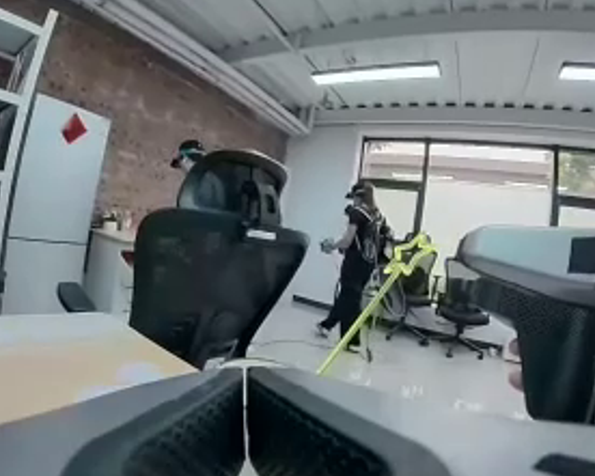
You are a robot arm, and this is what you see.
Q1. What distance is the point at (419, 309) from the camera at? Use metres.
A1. 3.84 m

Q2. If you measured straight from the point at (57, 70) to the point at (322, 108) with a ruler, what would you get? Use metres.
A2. 3.54 m

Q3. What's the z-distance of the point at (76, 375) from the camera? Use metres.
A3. 0.30 m

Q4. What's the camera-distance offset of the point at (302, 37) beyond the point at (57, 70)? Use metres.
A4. 0.93 m

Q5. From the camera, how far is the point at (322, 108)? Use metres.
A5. 4.55 m

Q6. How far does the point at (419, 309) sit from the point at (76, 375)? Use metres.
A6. 3.98 m

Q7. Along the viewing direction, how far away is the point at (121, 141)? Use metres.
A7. 2.42 m

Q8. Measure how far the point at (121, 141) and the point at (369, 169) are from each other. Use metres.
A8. 3.40 m

